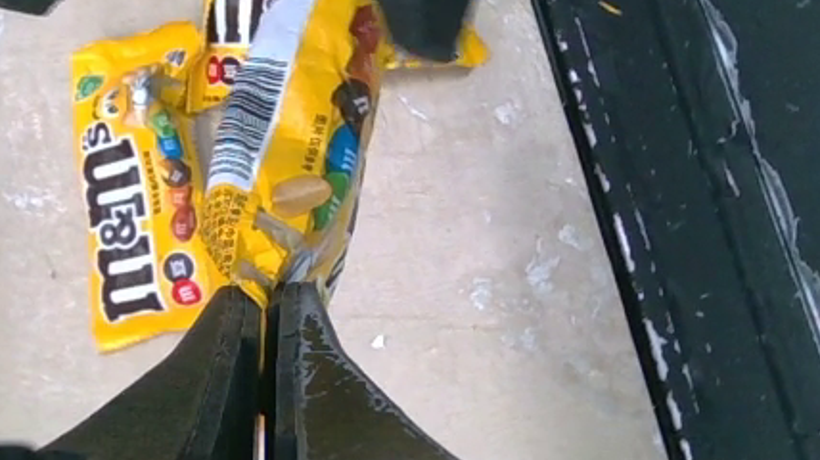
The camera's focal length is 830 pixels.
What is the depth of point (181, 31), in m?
0.339
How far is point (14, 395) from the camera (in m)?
0.336
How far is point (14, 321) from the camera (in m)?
0.344
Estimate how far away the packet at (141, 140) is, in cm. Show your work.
Actual size ≈ 12.3 cm
Edge pixels: (132, 37), (158, 333)
Size in the image = sqrt((158 - 132)^2 + (333 - 37)^2) = 297 px
Depth = focal length * actual size / size in the image = 830 * 12.3 / 297 = 34.4 cm
